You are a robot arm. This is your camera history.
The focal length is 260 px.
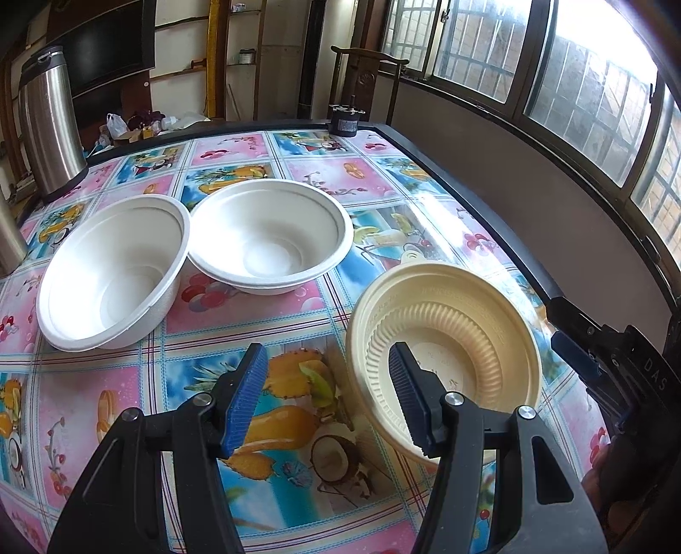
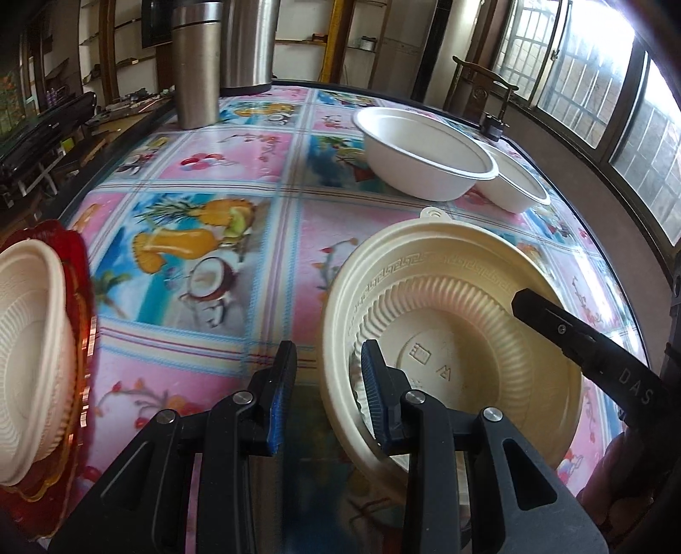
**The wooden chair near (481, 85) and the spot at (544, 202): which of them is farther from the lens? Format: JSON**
{"estimate": "wooden chair near (481, 85)"}

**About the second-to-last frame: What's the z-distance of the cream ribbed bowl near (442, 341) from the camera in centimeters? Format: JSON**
{"estimate_cm": 19.4}

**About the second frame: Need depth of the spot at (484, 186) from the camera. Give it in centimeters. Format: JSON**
{"estimate_cm": 25.0}

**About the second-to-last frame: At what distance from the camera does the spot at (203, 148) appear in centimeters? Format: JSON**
{"estimate_cm": 38.7}

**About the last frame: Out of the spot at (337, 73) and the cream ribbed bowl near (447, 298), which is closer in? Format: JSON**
{"estimate": "cream ribbed bowl near (447, 298)"}

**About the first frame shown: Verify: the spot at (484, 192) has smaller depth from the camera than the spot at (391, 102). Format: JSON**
{"estimate": true}

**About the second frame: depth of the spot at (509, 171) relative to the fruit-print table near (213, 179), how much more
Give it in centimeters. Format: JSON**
{"estimate_cm": 7.2}

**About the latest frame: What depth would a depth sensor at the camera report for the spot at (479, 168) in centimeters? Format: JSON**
{"estimate_cm": 21.4}

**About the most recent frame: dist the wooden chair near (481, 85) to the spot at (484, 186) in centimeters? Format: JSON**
{"estimate_cm": 160.8}

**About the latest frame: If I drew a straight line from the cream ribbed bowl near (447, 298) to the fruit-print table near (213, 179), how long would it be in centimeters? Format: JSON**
{"estimate_cm": 21.4}

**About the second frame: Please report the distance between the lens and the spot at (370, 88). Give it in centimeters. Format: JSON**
{"estimate_cm": 176.3}

